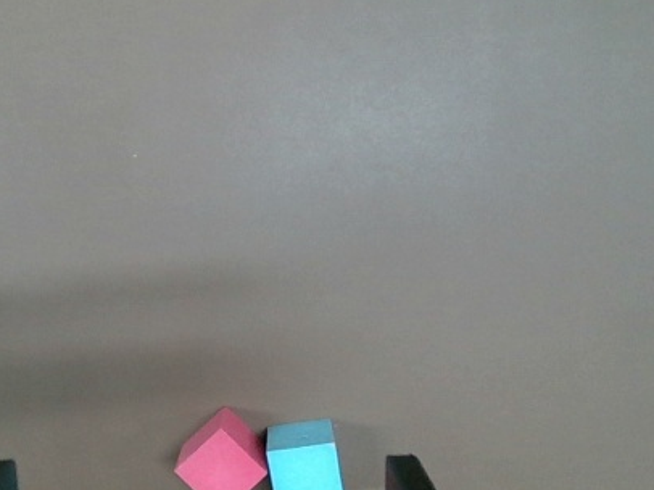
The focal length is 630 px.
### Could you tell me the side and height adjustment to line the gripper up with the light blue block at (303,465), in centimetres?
right: 6.6, then down: 18.5

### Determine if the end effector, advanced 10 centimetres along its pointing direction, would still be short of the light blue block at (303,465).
Yes.

